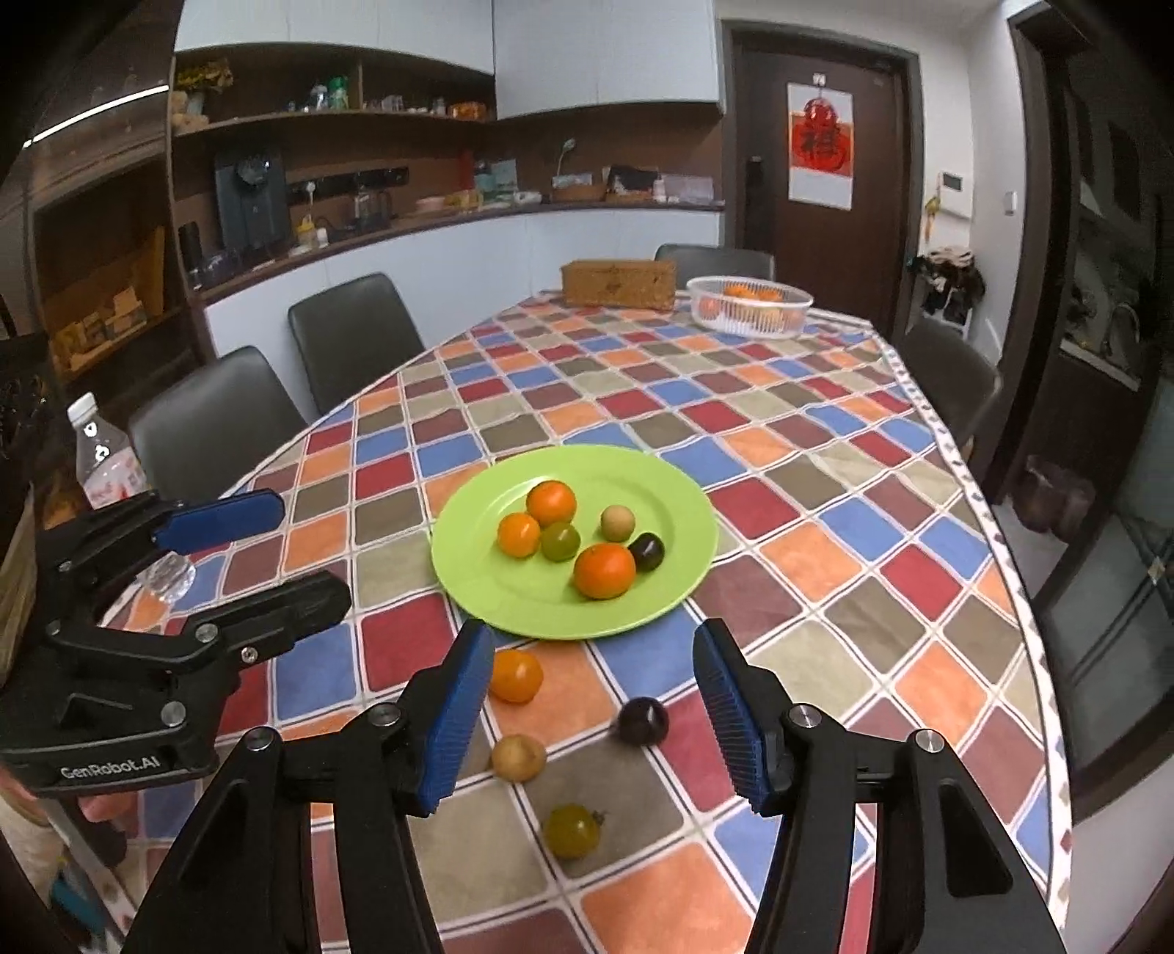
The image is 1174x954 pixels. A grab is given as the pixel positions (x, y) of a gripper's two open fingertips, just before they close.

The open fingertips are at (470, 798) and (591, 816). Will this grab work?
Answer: No

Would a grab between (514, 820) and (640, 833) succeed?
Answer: Yes

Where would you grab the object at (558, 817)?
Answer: [[528, 851], [624, 812]]

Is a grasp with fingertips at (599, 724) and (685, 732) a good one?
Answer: Yes

